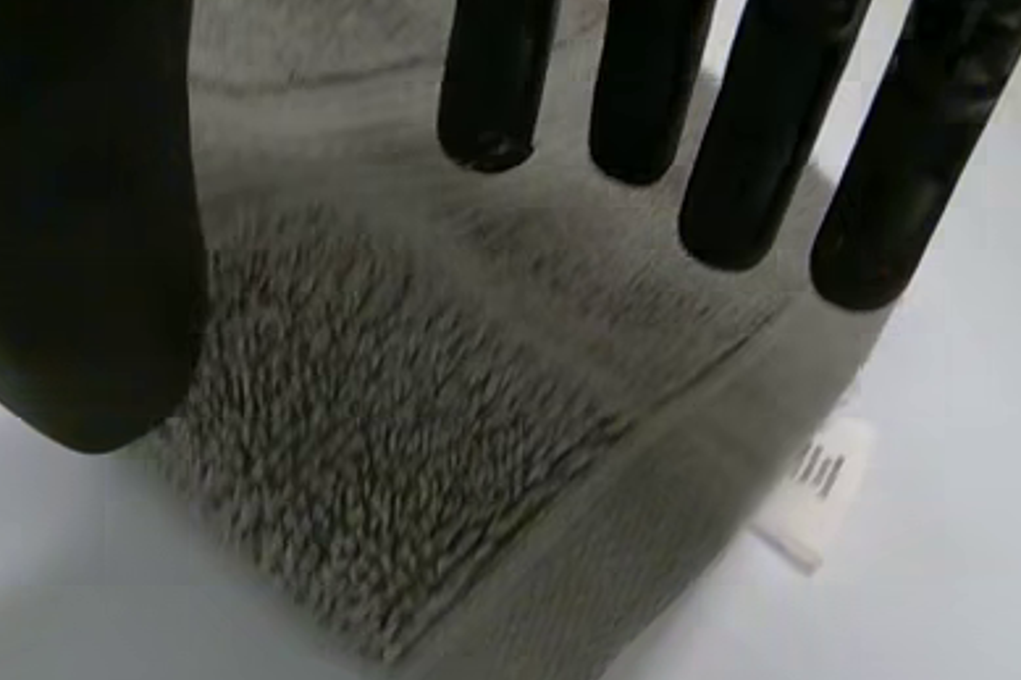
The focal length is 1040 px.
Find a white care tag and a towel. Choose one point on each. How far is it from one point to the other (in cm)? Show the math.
White care tag: pixel (801, 518), depth ~ 20.2 cm
Towel: pixel (429, 400), depth ~ 17.3 cm
Difference in the image plane ~ 7.4 cm
Depth difference = 20.2 - 17.3 = 2.9 cm
Total distance = sqrt(difference in the image plane**2 + depth difference**2) = sqrt(7.4**2 + 2.9**2) = 7.9 cm
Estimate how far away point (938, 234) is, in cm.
31.8
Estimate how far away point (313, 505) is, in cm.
15.1
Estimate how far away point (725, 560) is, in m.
0.18
